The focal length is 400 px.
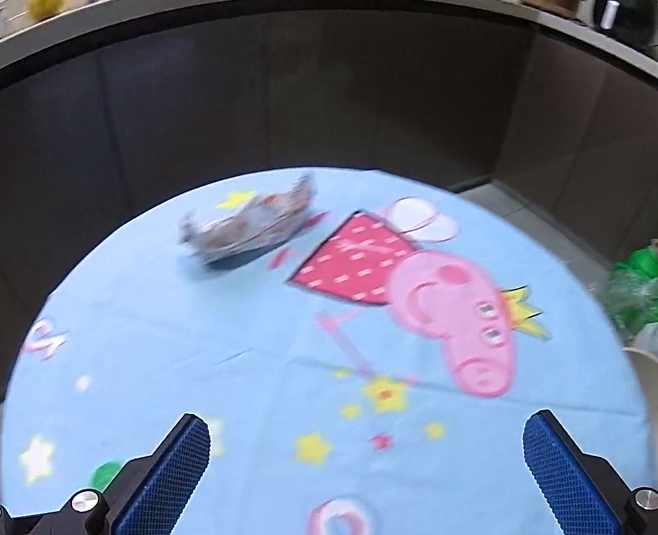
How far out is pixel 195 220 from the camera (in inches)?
15.83

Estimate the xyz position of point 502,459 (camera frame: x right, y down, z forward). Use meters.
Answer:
(0.116, 0.130, 0.227)

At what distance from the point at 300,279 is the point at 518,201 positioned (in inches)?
56.88

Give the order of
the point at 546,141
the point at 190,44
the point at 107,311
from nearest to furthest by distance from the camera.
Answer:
the point at 107,311, the point at 190,44, the point at 546,141

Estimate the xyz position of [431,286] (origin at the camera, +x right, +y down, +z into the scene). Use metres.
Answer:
(0.091, 0.016, 0.343)

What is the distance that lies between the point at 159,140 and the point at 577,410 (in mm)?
814

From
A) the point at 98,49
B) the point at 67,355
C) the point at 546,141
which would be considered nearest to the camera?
the point at 67,355

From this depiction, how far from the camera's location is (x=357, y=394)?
0.871 ft

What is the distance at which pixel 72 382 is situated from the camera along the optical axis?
25.8 centimetres

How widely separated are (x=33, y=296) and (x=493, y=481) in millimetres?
941

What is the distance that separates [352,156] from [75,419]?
96.6 cm

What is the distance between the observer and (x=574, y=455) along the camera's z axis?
7.2cm

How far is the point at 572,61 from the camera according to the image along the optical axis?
1.049m

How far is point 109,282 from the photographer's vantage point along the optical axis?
337 millimetres

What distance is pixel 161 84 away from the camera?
2.154 ft

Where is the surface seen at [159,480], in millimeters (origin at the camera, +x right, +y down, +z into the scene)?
(-42, 49, 78)

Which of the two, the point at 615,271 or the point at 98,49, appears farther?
the point at 615,271

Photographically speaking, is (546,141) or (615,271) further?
(546,141)

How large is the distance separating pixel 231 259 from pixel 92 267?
0.496 ft

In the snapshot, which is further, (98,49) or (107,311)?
(98,49)

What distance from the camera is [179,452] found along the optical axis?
0.293 feet

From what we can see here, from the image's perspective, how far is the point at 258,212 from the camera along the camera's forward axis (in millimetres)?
354

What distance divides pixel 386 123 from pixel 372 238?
784 mm
